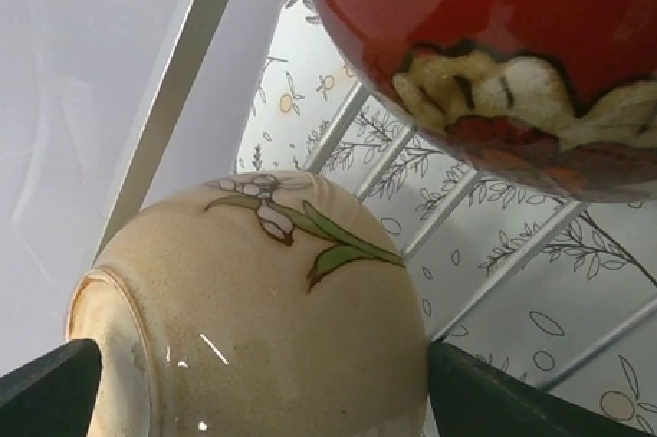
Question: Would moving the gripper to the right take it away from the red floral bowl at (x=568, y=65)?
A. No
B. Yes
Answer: A

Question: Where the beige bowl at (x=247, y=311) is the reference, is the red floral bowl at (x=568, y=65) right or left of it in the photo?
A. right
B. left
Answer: A

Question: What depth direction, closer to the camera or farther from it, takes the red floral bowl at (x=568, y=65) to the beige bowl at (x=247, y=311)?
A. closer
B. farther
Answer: B

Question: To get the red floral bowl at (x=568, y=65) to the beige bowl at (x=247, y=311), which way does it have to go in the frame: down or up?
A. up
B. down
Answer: B

